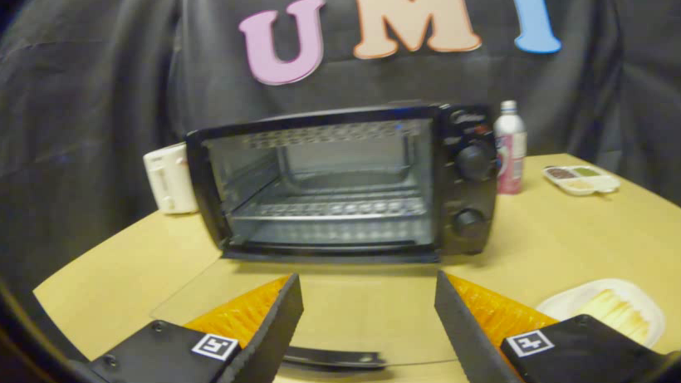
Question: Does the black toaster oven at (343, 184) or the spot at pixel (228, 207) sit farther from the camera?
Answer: black toaster oven at (343, 184)

